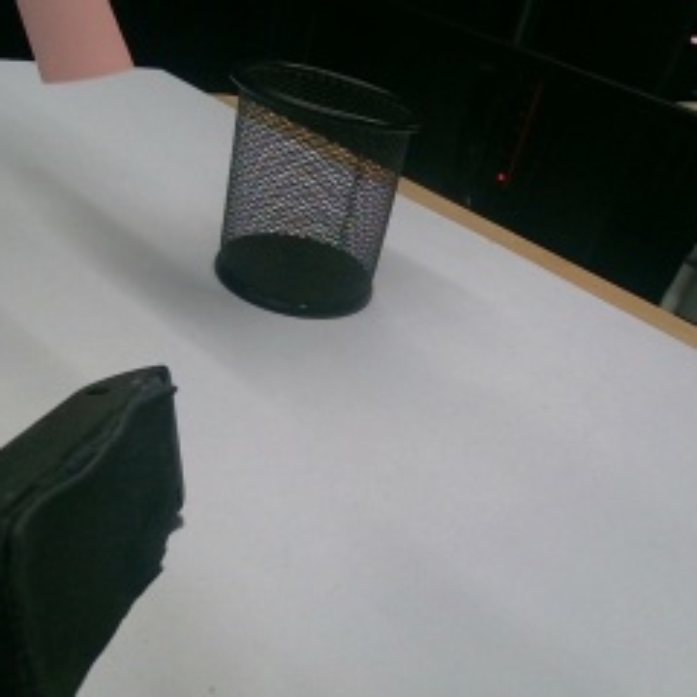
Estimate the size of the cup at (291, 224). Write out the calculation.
Real span: about 12.6 cm
Edge pixels: (268, 310), (332, 75)
Span in the image = sqrt((332 - 268)^2 + (310 - 75)^2) = 244 px
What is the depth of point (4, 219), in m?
0.307
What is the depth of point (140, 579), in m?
0.077
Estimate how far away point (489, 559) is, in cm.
21.1
